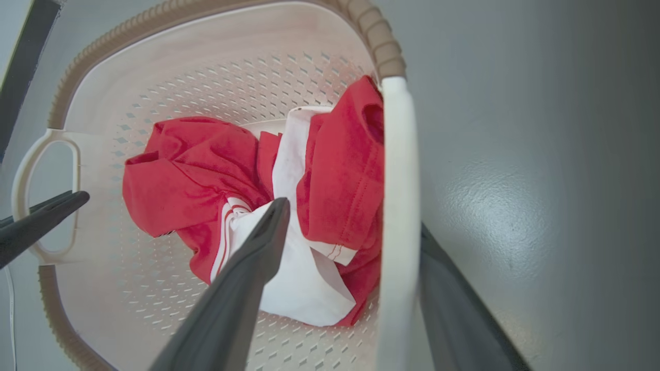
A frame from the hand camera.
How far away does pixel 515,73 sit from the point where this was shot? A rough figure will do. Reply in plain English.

Pixel 515,73 appears at a camera distance of 211 mm.

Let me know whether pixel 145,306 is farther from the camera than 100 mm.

Yes.

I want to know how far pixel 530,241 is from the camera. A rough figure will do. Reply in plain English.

From the lens, pixel 530,241 is about 197 mm away.

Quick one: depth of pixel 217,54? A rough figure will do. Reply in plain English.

Looking through the camera, pixel 217,54 is about 188 mm away.

